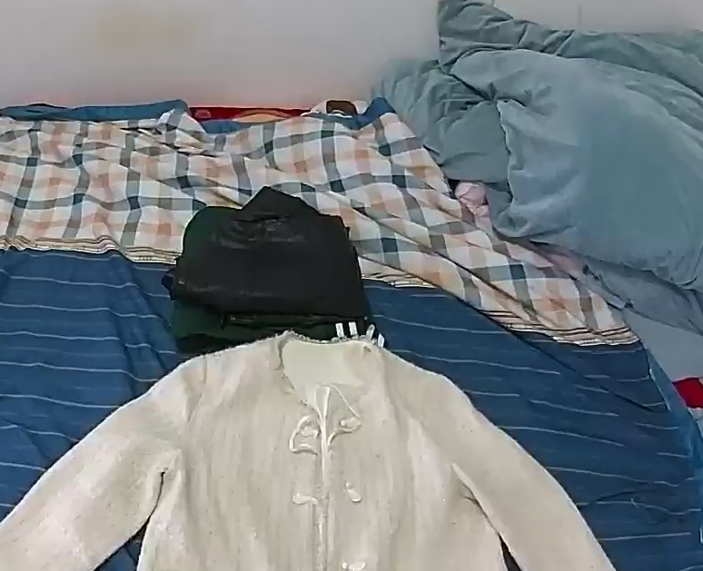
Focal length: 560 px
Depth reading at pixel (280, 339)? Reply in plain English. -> The camera is 816 mm from pixel (280, 339).
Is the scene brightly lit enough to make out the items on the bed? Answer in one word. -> Yes
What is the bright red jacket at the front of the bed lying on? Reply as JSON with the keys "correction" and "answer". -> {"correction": "The jacket at the front is cream, not bright red.", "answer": "It is lying on a blue bedspread with thin pale stripes."}
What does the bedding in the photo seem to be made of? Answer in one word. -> Fabric
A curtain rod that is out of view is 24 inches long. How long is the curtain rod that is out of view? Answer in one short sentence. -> The curtain rod is 24 inches long.
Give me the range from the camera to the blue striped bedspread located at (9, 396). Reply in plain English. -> About 682 mm from the camera.
